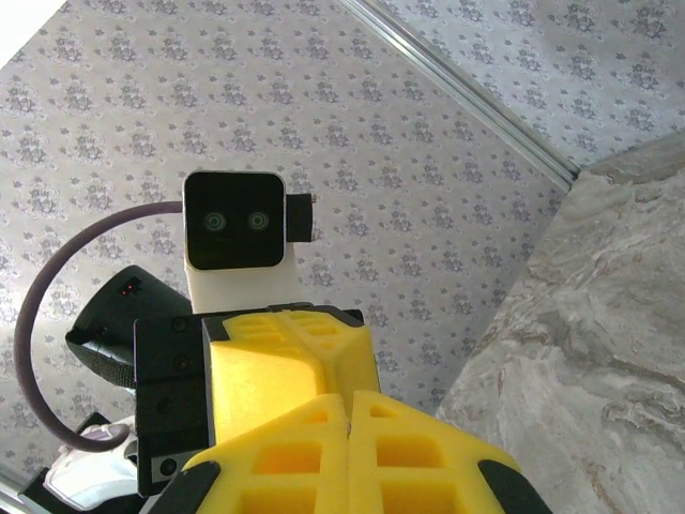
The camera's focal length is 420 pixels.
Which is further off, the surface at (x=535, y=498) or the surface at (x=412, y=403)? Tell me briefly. The surface at (x=412, y=403), I'd say.
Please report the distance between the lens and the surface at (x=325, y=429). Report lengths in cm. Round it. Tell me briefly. It's 7 cm away.
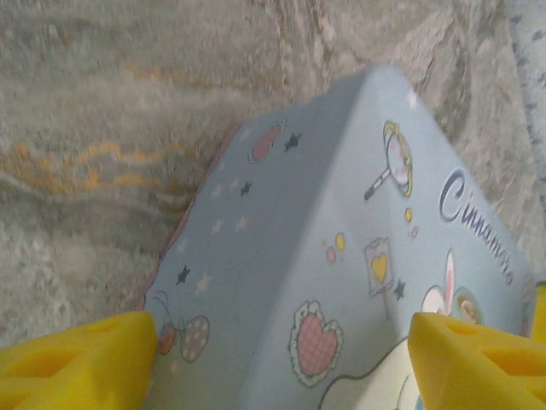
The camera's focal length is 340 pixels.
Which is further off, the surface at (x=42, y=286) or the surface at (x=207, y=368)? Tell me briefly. The surface at (x=42, y=286), I'd say.
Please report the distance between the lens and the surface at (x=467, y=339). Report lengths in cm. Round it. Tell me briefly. It's 7 cm away.
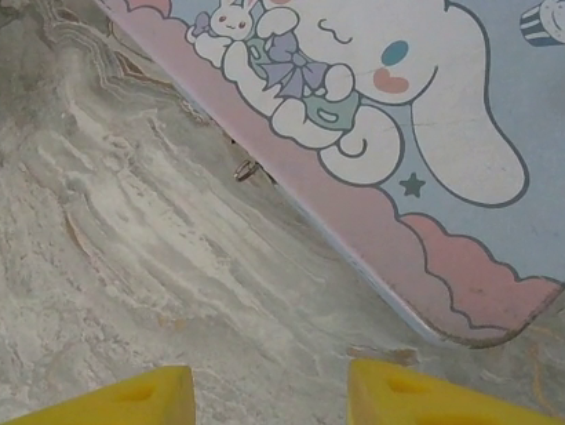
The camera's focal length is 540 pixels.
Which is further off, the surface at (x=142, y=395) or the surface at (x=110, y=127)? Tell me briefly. The surface at (x=110, y=127), I'd say.
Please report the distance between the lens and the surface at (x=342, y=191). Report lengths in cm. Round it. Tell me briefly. It's 13 cm away.
